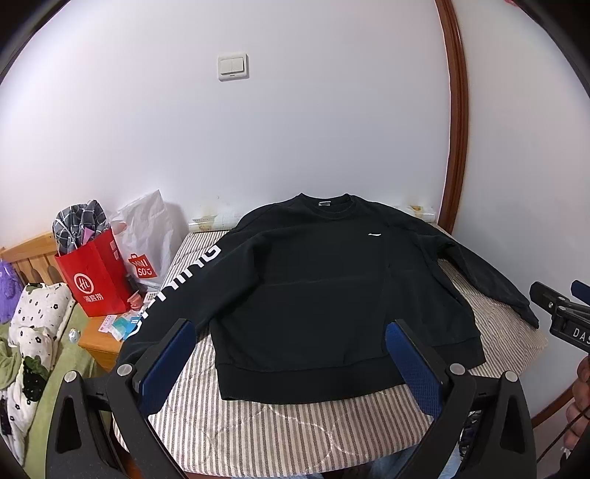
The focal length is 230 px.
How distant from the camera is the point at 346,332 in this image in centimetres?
33.3

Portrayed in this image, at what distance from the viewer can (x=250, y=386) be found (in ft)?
0.82

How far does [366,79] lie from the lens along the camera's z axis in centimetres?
51.5

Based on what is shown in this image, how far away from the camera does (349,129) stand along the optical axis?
1.971ft

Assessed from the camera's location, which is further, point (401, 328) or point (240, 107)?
point (240, 107)

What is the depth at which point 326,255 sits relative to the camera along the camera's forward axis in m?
0.53

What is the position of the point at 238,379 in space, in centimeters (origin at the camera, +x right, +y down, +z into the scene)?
(-6.7, 15.8, 25.3)

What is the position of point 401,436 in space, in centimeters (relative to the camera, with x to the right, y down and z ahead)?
(14.3, 23.4, 19.6)

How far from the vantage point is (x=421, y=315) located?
336mm

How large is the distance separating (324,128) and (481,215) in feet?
2.03

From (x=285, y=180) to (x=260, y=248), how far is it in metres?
0.27

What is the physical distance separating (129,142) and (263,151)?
456 mm

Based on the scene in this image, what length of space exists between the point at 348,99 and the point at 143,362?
2.430ft

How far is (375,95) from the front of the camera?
0.54 meters

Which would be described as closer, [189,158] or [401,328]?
[401,328]

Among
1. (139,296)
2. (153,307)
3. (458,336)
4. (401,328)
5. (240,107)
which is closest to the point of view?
(401,328)

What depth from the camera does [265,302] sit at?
0.40 m
